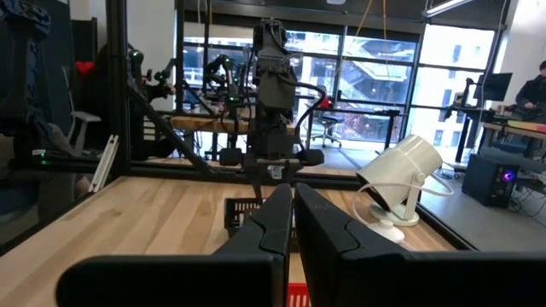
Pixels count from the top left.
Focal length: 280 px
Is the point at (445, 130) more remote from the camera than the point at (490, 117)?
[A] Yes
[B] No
A
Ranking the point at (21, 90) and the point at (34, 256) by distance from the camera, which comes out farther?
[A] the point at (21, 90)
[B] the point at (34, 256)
A
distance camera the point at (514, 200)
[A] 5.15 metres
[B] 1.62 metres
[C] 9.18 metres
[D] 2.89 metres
D
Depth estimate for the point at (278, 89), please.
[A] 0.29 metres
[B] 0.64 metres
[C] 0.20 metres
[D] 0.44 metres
D
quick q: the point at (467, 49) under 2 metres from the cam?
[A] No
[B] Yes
A
